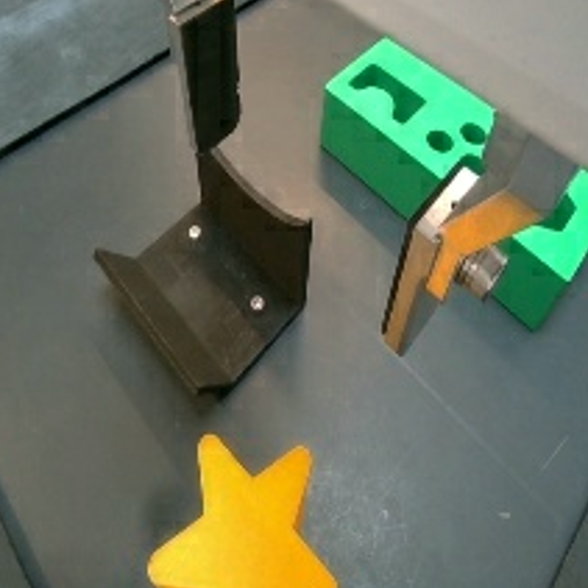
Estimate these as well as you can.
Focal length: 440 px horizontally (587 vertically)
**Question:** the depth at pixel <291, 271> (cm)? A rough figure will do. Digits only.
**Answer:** 32

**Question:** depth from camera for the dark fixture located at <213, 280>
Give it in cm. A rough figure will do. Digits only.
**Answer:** 34

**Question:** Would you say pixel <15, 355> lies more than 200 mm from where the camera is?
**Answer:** Yes.

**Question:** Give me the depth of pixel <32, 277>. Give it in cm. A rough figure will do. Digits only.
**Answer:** 35

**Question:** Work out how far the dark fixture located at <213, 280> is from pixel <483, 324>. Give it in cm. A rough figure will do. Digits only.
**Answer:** 21

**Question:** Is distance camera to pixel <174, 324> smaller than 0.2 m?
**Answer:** No.

